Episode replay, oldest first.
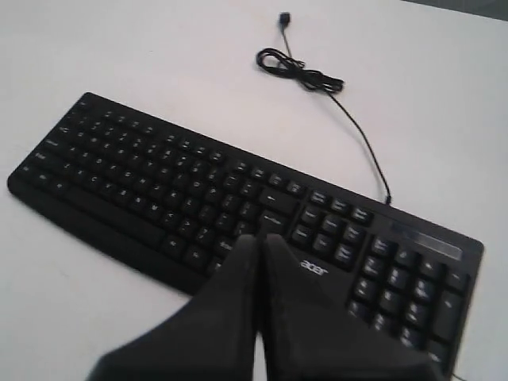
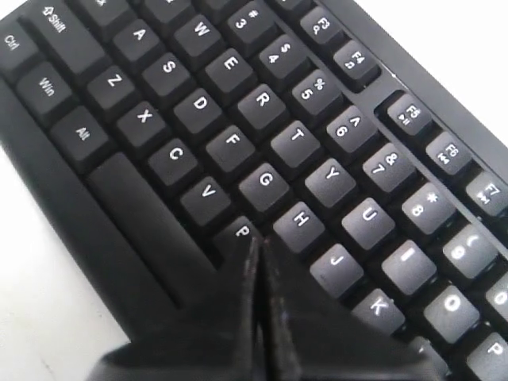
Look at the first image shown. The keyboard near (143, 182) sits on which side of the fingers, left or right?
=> left
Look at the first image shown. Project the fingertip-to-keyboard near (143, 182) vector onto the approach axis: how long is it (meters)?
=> 0.257 m
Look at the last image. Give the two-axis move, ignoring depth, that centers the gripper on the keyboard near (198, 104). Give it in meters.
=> left 0.022 m; up 0.047 m
